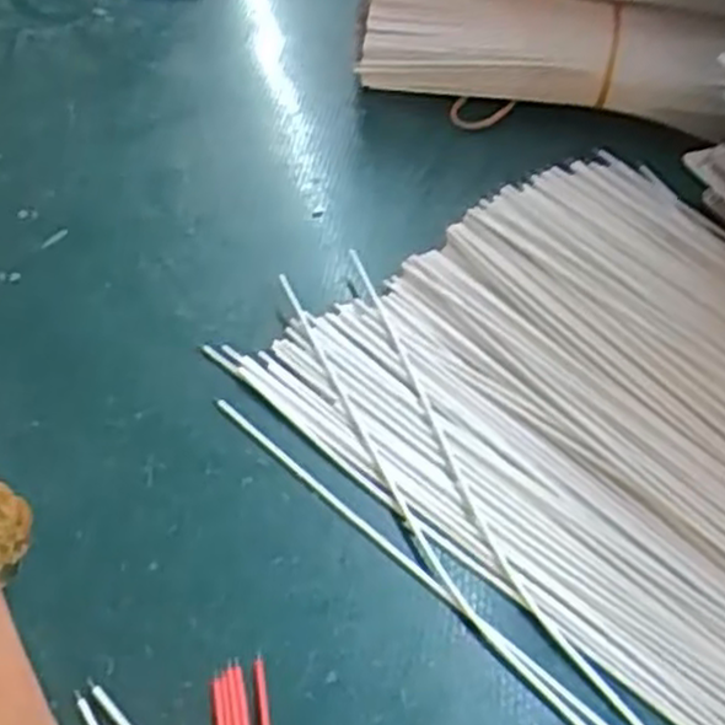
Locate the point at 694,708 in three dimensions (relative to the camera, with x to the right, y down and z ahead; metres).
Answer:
(0.062, 0.065, 0.173)

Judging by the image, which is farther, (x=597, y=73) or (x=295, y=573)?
(x=597, y=73)

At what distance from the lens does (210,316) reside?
0.768 feet

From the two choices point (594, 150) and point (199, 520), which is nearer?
point (199, 520)

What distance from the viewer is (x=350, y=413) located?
21.3 cm

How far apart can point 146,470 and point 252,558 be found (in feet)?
0.106

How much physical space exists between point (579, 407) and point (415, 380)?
0.126 feet

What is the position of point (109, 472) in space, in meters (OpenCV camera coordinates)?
(-0.054, 0.024, 0.204)

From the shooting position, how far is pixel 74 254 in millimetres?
249

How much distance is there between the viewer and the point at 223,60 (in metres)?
0.298

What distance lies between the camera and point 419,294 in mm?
236

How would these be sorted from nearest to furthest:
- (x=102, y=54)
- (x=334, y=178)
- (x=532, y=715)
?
1. (x=532, y=715)
2. (x=334, y=178)
3. (x=102, y=54)

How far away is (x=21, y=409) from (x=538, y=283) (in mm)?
125

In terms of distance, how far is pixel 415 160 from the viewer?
0.276 m

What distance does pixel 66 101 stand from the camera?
29.4cm

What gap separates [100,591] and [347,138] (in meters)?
0.155

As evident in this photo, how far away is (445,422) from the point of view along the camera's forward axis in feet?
0.697

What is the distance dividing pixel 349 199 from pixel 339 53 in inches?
2.56

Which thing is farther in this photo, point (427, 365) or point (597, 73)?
point (597, 73)

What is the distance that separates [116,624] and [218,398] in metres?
0.057

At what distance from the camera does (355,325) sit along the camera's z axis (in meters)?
0.230

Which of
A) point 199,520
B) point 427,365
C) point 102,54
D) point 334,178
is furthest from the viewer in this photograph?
point 102,54

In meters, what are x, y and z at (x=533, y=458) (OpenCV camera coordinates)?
(0.038, 0.021, 0.206)
